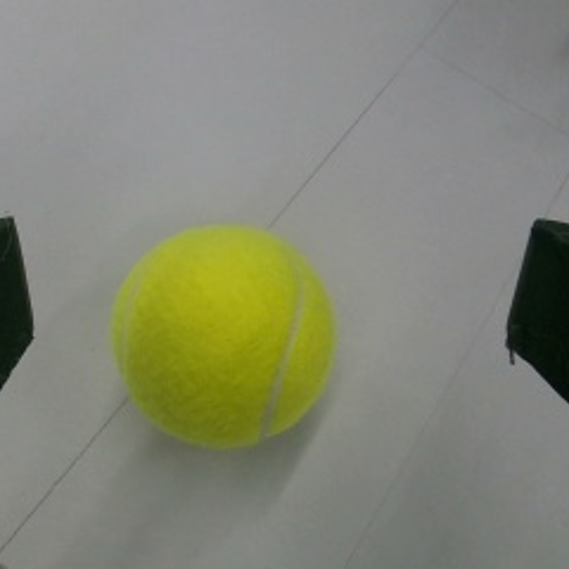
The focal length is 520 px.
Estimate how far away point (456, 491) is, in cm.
17.7
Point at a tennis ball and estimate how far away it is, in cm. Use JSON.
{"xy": [221, 314], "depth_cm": 12.8}
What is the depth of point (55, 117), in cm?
22.1
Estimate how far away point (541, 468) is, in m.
0.183
